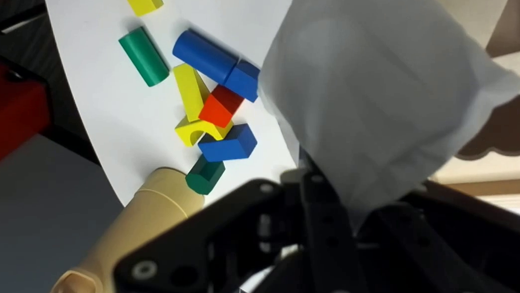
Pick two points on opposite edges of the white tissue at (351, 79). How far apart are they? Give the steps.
Real span ≈ 6.4 cm
Edges: (294, 133), (434, 1)
Span in pixels = √((434 - 294)² + (133 - 1)²) = 192 px
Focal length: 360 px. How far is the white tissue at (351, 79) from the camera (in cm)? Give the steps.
Depth = focal length · real span / span in pixels = 360 · 6.4 / 192 = 12.0 cm
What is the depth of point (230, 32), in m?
0.364
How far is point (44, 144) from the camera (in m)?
2.084
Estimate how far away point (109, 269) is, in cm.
42.0
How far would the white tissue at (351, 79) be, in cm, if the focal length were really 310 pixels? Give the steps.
Depth = focal length · real span / span in pixels = 310 · 6.4 / 192 = 10.3 cm
